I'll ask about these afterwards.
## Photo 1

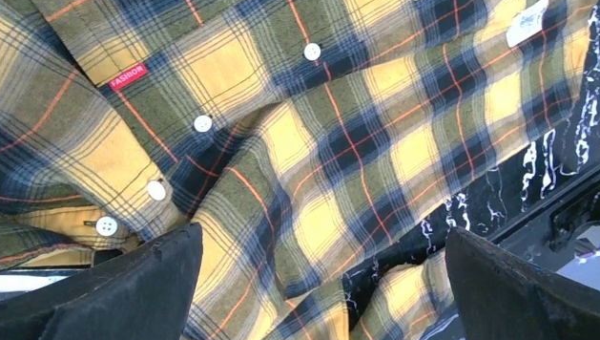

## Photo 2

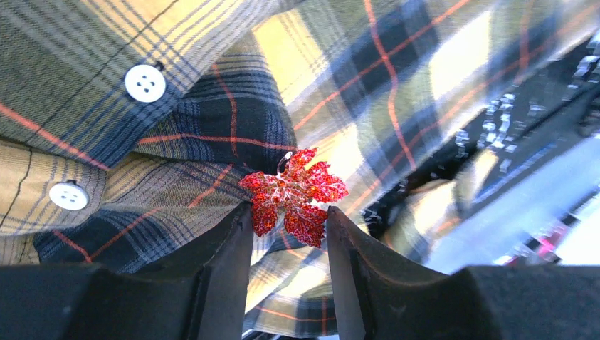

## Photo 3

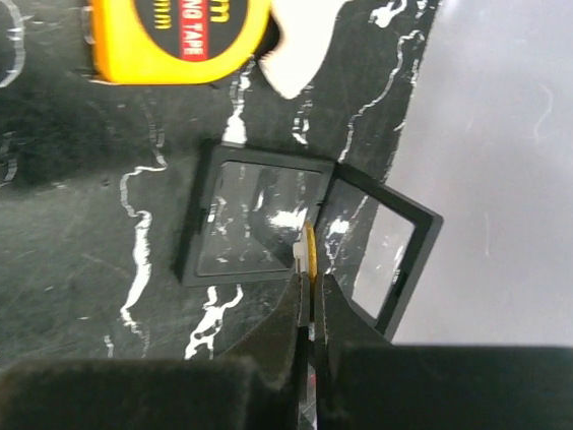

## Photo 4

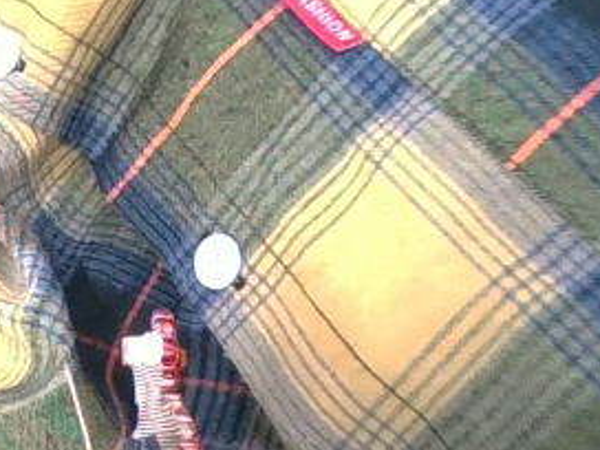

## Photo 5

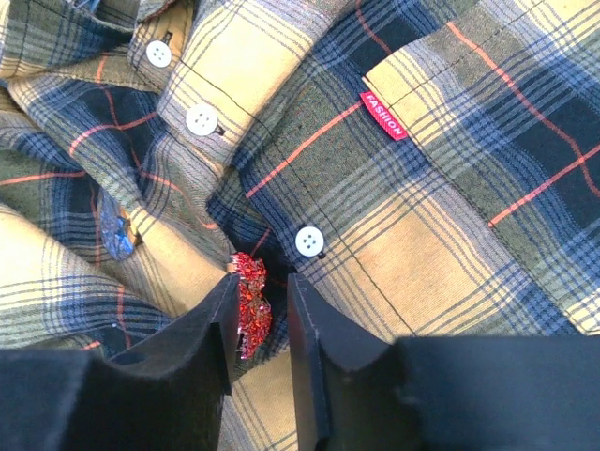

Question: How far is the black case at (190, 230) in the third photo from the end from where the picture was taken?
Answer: 0.202 metres

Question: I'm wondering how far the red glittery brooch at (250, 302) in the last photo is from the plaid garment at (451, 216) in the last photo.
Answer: 0.088 metres

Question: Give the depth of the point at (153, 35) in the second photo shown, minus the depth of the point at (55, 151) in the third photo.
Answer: -0.054 metres

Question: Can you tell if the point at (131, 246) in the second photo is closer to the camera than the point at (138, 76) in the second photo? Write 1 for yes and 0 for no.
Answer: 0

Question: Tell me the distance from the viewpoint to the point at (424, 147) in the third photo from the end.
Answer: 0.280 metres

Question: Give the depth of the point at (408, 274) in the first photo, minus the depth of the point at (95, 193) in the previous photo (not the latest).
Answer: 0.216 metres

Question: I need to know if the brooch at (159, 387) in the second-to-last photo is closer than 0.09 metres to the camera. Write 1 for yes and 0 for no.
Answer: 0

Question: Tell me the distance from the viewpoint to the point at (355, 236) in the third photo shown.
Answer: 0.269 metres

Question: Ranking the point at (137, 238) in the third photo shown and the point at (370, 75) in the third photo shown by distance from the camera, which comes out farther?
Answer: the point at (370, 75) in the third photo shown

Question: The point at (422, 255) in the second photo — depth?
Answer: 0.347 metres

